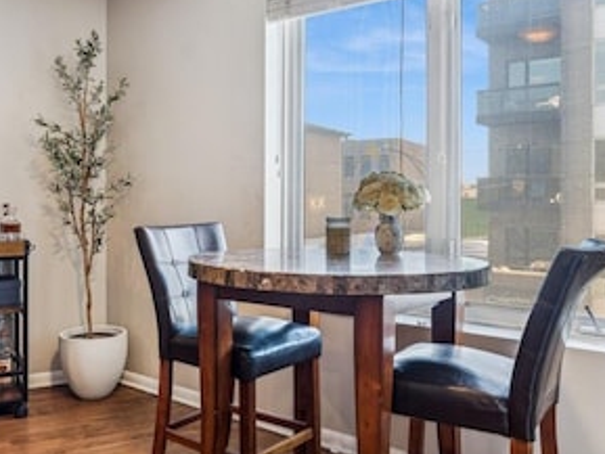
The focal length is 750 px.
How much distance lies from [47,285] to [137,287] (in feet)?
1.81

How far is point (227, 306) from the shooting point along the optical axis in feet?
8.08

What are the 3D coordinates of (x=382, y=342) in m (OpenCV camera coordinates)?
(0.21, 0.31, 2.07)

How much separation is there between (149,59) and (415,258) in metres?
2.36

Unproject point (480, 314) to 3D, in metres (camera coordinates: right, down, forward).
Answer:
(0.68, 0.34, 2.99)

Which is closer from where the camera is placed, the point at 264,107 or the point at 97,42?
the point at 264,107

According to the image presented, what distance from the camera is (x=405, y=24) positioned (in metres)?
3.18

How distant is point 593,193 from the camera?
2.65 meters

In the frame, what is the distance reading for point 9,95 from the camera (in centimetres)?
420

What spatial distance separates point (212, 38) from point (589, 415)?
2521 mm

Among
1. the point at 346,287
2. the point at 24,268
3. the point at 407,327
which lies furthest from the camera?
the point at 24,268

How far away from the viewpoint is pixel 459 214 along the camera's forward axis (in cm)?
302

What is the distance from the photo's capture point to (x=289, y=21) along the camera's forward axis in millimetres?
3617

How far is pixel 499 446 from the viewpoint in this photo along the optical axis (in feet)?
9.27

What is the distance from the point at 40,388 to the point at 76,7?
2315 mm

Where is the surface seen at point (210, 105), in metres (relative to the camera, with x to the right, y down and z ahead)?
(-0.50, -0.64, 3.92)

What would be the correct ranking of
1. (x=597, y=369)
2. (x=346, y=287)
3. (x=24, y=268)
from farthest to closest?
(x=24, y=268), (x=597, y=369), (x=346, y=287)

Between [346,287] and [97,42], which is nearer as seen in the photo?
[346,287]

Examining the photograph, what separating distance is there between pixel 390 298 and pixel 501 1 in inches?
55.0

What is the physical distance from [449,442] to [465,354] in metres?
0.40

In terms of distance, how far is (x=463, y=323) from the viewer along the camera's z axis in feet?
9.41

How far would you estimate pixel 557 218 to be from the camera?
109 inches
